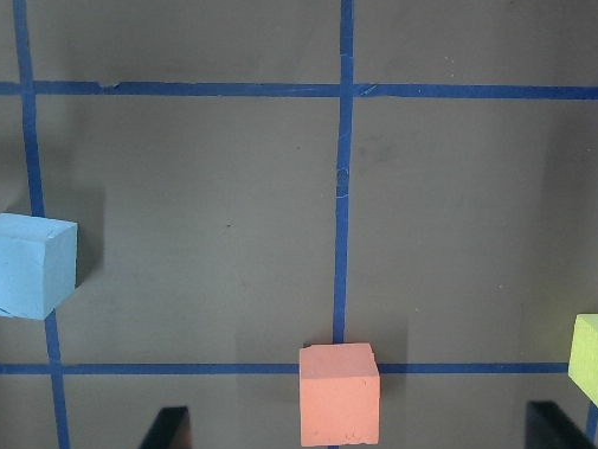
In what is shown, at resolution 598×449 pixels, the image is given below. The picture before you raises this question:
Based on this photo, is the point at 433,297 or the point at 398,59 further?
the point at 433,297

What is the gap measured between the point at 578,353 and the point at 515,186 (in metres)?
0.159

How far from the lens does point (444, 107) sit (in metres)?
0.432

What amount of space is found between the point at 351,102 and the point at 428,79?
0.204 ft

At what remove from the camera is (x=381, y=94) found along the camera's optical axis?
429 millimetres

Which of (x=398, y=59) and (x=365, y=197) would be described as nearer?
(x=398, y=59)

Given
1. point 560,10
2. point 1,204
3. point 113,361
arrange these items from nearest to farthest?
point 560,10 < point 1,204 < point 113,361

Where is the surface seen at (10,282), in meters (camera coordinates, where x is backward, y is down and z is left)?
(-0.407, 0.042, 0.210)

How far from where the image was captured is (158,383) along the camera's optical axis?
494 millimetres

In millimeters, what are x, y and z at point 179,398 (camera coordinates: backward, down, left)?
(-498, 156, 107)

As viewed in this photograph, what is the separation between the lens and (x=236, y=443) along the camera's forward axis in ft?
1.672

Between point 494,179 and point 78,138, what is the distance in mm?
335

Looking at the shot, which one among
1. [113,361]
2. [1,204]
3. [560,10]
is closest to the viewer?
[560,10]

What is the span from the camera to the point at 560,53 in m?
0.421

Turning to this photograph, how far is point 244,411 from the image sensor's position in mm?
501

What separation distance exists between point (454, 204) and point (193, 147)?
21.7cm

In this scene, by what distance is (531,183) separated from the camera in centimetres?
44.7

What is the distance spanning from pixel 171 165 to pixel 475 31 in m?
0.260

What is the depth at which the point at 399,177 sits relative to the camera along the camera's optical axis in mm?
446

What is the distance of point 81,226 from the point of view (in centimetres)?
45.8

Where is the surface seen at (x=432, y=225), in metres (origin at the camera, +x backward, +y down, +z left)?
(-0.457, 0.001, -0.112)

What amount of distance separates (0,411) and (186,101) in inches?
12.88
